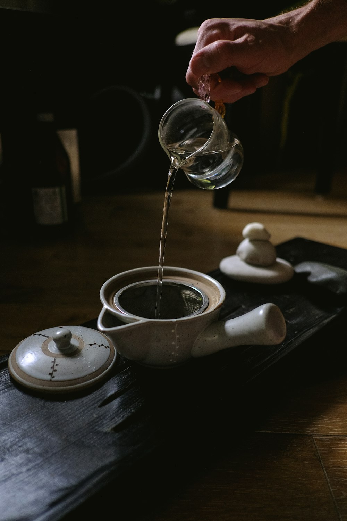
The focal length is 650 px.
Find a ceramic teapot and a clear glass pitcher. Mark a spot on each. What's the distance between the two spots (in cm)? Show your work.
Ceramic teapot: pixel (178, 319), depth: about 50.0 cm
Clear glass pitcher: pixel (201, 143), depth: about 64.1 cm
Difference in the image plane: about 16.1 cm
Depth difference = 64.1 - 50.0 = 14.1 cm
Distance = sqrt(difference in the image plane^2 + depth difference^2) = sqrt(16.1^2 + 14.1^2) = 21.4 cm
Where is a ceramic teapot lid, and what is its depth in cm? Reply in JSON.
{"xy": [62, 359], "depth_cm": 52.2}
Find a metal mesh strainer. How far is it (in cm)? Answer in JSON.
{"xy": [169, 300], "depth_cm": 57.4}
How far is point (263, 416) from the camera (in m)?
0.552
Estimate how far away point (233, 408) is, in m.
0.510
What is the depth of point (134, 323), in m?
0.486
